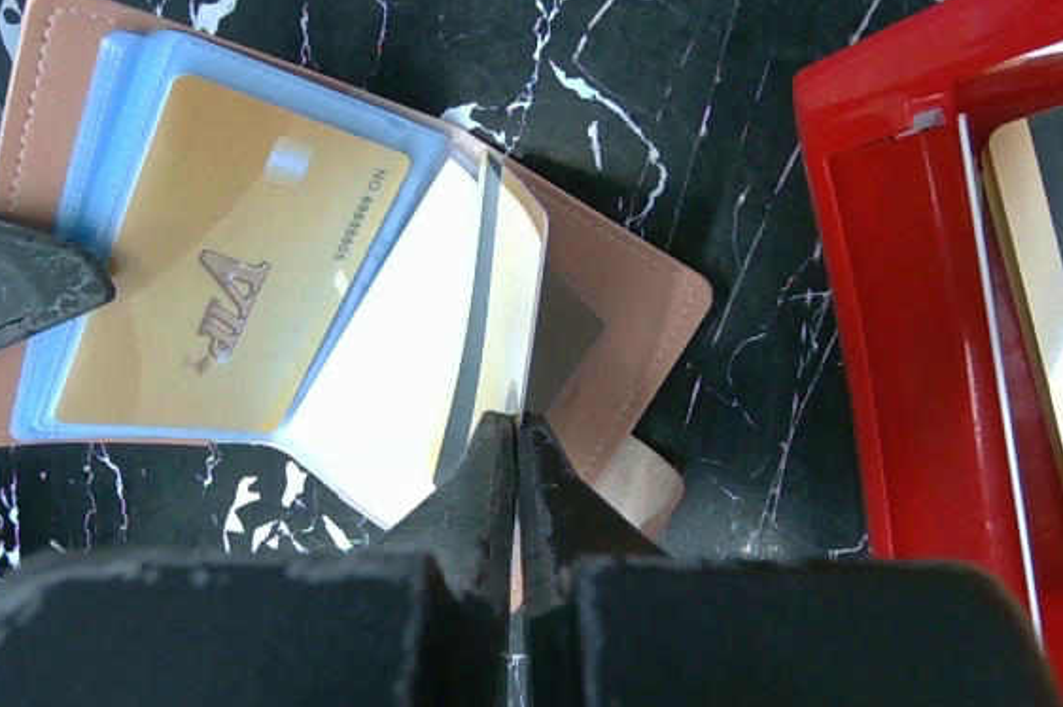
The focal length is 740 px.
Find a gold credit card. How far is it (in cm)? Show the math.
Position in the image: (261, 201)
Endpoints: (116, 244), (329, 322)
Size in the image = sqrt((329 - 116)**2 + (322 - 244)**2) = 227 px
Physical size ~ 5.3 cm
Depth = focal length * physical size / size in the image = 740 * 5.3 / 227 = 17.3 cm
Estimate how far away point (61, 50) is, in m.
0.127
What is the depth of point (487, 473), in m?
0.109
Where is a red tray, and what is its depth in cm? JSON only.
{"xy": [888, 186], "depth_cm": 11.3}
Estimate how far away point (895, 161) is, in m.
0.111
